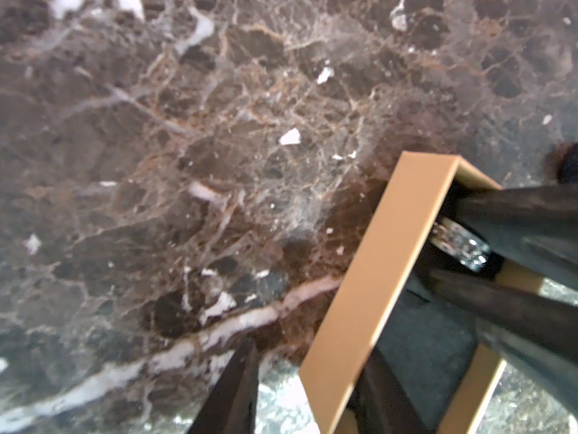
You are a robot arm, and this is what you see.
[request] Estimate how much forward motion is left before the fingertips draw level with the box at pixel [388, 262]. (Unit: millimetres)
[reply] 6 millimetres.
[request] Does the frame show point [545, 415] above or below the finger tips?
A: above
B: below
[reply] B
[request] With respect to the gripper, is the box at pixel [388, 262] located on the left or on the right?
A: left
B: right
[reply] B
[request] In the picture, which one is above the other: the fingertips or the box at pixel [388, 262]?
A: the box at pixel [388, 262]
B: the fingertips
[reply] A
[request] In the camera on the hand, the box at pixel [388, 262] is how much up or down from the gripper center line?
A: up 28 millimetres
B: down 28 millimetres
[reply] A
